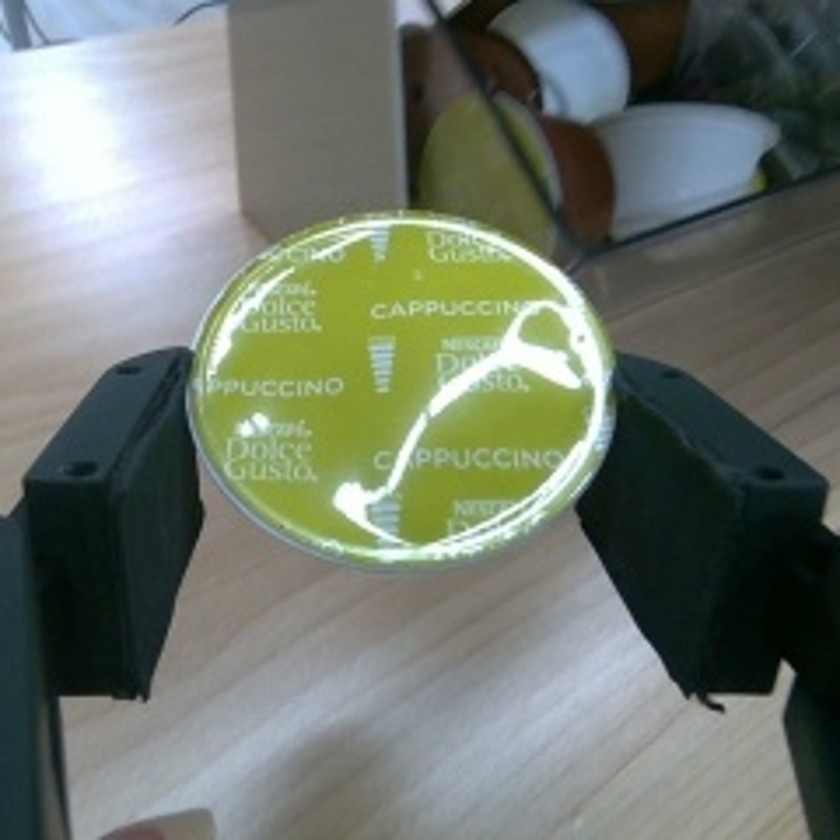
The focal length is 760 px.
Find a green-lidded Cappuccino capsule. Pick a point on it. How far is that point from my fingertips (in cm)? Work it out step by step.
Where the fingertips would meet: pixel (410, 433), depth ~ 11.2 cm
Green-lidded Cappuccino capsule: pixel (400, 411), depth ~ 8.7 cm
Forward = object depth - fingertip depth = 8.7 - 11.2 = -2.5 cm
Right of the fingertips ~ -0.3 cm
Down from the fingertips ~ -0.3 cm
Total distance = sqrt(forward**2 + right**2 + down**2) = sqrt((-2.5)**2 + (-0.3)**2 + (-0.3)**2) = 2.5 cm
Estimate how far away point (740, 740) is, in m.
0.17
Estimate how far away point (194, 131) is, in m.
0.36
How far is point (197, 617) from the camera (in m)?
0.19
